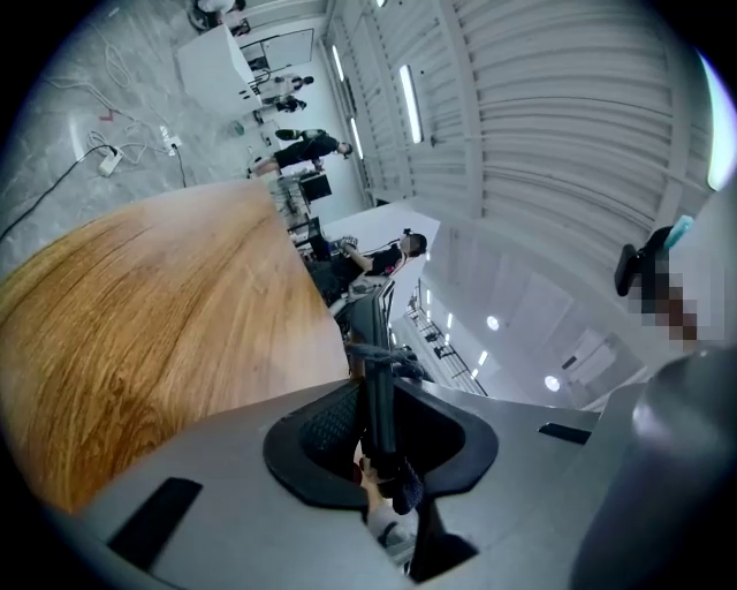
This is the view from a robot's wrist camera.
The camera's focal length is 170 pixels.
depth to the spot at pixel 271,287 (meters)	0.4
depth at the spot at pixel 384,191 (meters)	4.5
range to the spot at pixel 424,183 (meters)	3.0
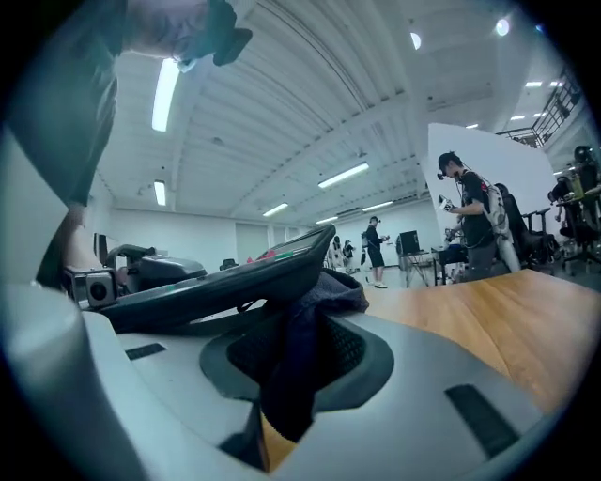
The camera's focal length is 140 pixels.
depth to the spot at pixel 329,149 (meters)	2.5
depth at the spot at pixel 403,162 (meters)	2.7
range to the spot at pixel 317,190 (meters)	4.2
